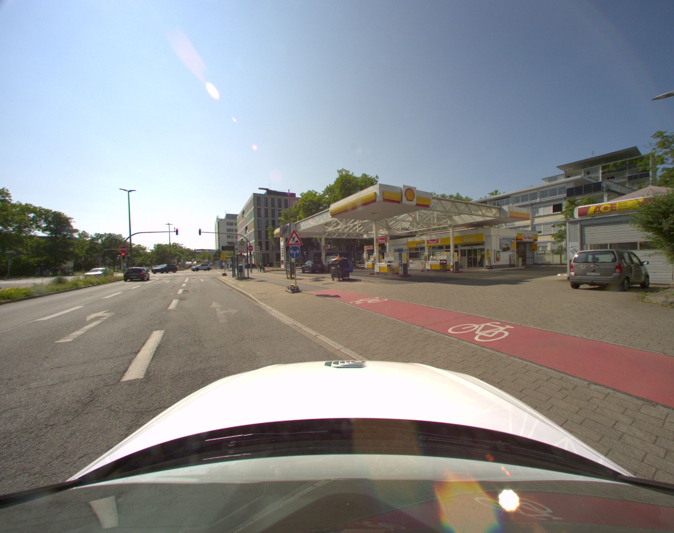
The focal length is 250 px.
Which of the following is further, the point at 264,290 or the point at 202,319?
the point at 264,290

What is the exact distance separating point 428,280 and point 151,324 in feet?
46.0

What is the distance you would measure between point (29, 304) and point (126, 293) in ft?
14.1

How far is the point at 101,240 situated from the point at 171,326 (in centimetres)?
9997

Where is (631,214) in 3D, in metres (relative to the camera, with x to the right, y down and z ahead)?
(8.99, -1.54, 7.82)

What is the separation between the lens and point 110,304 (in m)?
10.6

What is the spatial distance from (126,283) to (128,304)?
59.7ft

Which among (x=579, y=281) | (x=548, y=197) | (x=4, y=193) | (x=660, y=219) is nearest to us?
(x=660, y=219)

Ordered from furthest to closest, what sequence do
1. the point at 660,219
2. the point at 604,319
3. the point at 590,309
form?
the point at 660,219, the point at 590,309, the point at 604,319

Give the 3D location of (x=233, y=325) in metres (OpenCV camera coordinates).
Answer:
(-2.78, 1.53, 6.49)

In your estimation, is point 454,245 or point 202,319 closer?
point 202,319

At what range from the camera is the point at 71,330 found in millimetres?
6188

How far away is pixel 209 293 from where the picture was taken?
45.6 feet

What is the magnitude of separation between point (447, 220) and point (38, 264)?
9910cm

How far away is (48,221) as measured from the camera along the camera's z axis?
54842mm

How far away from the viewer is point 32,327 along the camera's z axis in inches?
251

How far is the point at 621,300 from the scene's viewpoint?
708 cm

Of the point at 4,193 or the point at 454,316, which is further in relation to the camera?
the point at 4,193

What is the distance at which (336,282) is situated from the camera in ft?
52.0

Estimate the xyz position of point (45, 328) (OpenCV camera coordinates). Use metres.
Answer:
(-7.40, 1.56, 6.30)

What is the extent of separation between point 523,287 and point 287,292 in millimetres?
10861

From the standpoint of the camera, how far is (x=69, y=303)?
1115 centimetres

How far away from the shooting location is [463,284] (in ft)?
41.5
